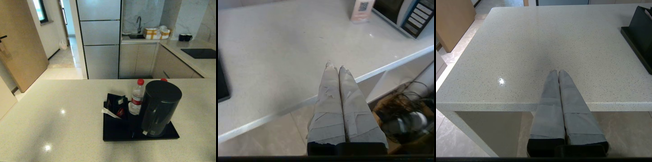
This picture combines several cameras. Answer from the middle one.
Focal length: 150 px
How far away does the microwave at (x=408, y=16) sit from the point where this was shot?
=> 0.718 m
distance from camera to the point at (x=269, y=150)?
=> 1.103 m
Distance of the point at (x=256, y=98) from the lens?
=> 0.426 m
